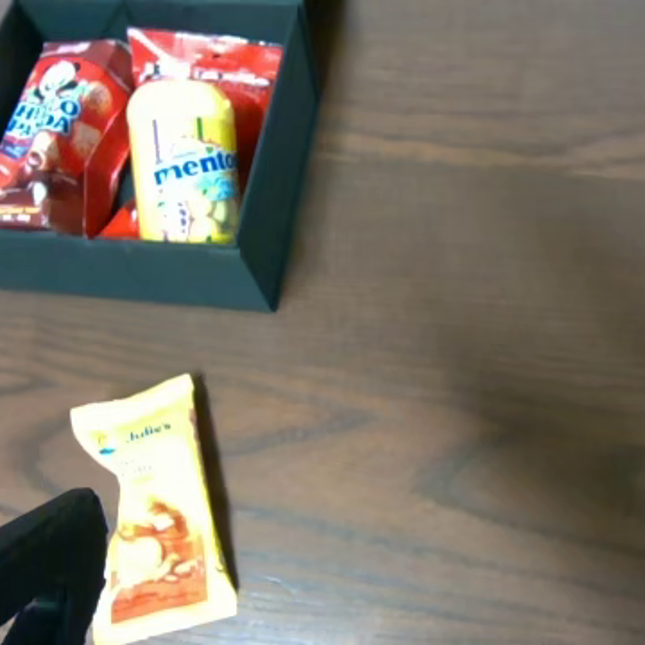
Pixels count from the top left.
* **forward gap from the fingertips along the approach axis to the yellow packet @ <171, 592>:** 12.9 centimeters
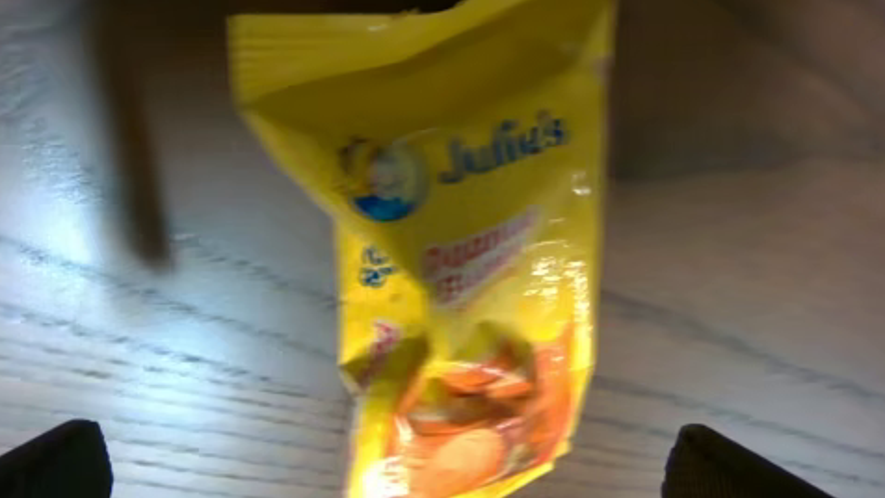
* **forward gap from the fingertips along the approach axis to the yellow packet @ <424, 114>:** 1.7 centimeters
